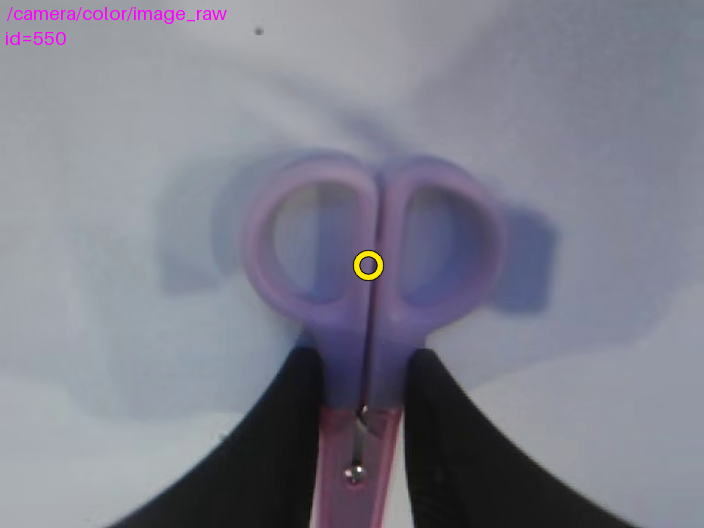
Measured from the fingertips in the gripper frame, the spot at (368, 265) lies 0 cm right, 3 cm up and 0 cm back.
